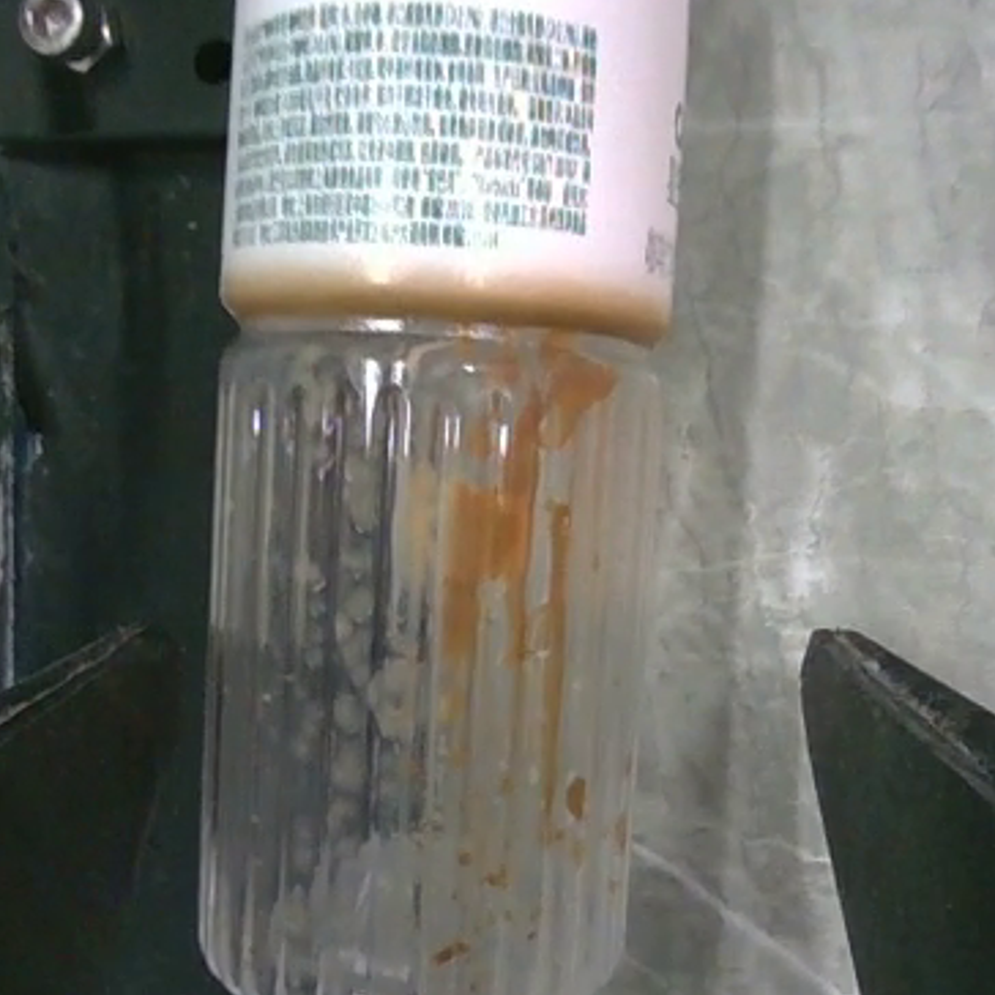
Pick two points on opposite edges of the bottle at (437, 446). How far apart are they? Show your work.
True size ≈ 4.8 cm
Opposite edges: (220, 435), (660, 459)
Size in the image = √((660 - 220)² + (459 - 435)²) = 441 px
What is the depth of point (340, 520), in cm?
12.0
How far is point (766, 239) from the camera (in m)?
0.162
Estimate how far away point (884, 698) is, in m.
0.117
